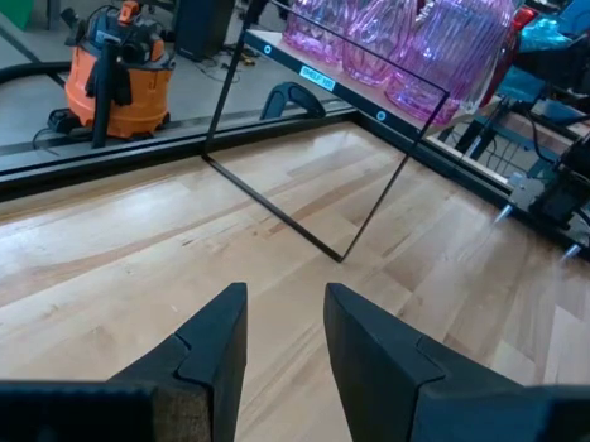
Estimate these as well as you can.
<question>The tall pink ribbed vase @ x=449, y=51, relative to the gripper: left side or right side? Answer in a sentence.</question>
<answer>Relative to my fingers, the tall pink ribbed vase @ x=449, y=51 is on my right.</answer>
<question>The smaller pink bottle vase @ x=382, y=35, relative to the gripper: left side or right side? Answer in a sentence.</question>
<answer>Relative to my fingers, the smaller pink bottle vase @ x=382, y=35 is on my right.</answer>
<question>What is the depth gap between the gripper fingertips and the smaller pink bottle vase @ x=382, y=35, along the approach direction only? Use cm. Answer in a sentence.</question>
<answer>The forward distance from the fingertips along the approach axis to the smaller pink bottle vase @ x=382, y=35 is 30 cm.</answer>
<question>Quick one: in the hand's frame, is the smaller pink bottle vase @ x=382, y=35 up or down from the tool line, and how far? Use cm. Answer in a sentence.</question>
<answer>In the gripper frame, the vertical correction needed to align with the smaller pink bottle vase @ x=382, y=35 is 9 cm up.</answer>
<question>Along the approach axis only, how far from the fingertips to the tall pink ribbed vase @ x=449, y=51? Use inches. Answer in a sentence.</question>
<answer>Only counting the approach direction, the tall pink ribbed vase @ x=449, y=51 is forward of the fingertip plane by 10 in.</answer>
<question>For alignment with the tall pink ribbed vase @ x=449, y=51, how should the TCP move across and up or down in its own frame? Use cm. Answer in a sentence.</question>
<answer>The in-plane displacement from the gripper axis to the tall pink ribbed vase @ x=449, y=51 amounts to 15 cm right and 8 cm up.</answer>
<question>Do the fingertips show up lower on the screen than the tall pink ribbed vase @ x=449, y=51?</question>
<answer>Yes.</answer>
